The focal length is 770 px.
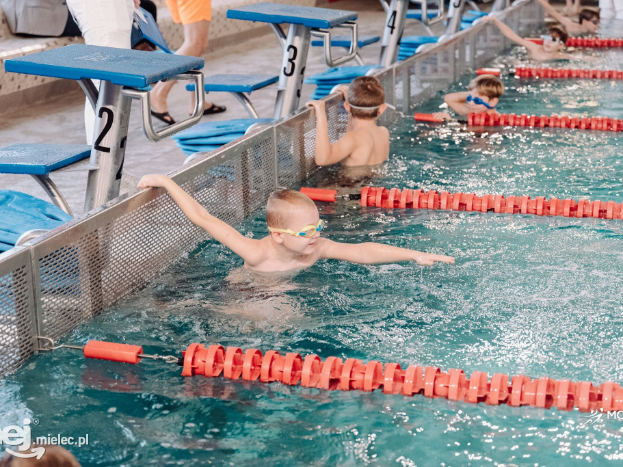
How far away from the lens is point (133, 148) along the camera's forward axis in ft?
17.9

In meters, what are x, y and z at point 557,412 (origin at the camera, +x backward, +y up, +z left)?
(-2.35, -0.55, -0.75)

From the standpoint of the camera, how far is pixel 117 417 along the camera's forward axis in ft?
7.62

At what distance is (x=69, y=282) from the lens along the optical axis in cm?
274

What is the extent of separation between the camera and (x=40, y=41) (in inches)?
279

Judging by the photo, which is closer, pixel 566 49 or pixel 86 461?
pixel 86 461

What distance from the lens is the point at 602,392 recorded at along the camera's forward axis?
2.35 metres

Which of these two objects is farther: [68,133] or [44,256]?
[68,133]

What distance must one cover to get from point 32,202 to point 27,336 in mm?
786

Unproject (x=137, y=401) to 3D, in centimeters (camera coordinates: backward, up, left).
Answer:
(-241, -52, 54)

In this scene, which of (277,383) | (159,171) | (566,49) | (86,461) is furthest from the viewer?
(566,49)

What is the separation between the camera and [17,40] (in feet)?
23.4

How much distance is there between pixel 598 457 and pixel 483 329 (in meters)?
0.79

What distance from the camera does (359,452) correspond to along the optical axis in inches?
85.2

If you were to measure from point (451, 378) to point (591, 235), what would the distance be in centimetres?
173

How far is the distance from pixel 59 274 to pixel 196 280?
2.38 feet

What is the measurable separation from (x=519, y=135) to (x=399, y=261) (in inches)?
108

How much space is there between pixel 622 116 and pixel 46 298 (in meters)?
5.19

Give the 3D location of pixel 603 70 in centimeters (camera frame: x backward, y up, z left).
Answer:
(-807, 171, -307)

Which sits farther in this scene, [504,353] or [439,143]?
[439,143]

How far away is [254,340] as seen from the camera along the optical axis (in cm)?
281

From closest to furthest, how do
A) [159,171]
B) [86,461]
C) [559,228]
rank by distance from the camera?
1. [86,461]
2. [559,228]
3. [159,171]

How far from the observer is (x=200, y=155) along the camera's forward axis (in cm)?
381
